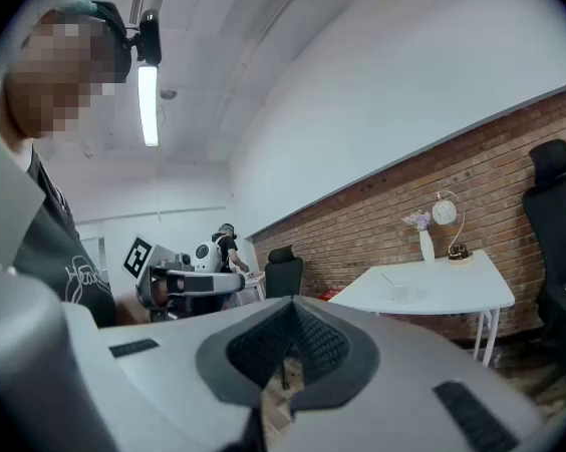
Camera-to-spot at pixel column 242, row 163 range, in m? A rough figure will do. Its depth is about 2.6 metres.
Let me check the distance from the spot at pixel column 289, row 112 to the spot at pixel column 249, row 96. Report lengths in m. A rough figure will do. roughly 0.8 metres
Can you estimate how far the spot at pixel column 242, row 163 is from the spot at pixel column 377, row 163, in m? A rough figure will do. About 2.3 metres apart.
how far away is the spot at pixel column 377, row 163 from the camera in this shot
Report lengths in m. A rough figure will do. Close to 0.9 metres.
